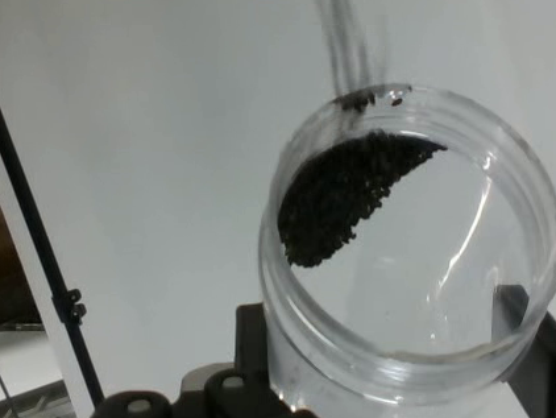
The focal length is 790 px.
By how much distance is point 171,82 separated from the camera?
1.079 m

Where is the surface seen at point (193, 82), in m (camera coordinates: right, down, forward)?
(-0.114, -0.170, 1.077)

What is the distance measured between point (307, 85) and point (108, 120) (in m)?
0.276

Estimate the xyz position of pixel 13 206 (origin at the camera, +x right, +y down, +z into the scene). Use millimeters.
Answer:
(-344, -3, 1035)

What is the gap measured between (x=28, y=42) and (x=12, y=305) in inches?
32.80

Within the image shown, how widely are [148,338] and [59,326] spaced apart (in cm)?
14.8

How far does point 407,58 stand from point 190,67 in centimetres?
28.7

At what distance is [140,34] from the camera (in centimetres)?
107.1

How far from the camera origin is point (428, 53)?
1.041 metres

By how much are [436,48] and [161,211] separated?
0.427 meters

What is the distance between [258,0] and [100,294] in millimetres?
462

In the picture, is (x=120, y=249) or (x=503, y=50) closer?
(x=503, y=50)

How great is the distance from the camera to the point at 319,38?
105.2 centimetres

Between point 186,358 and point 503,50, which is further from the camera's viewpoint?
point 186,358

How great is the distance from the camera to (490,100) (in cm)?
104.5

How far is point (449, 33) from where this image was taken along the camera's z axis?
40.63 inches

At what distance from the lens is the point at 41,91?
109.1 cm

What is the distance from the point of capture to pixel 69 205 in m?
1.114

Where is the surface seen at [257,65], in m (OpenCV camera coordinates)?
(-0.027, -0.191, 1.067)

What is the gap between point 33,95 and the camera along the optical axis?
3.583ft
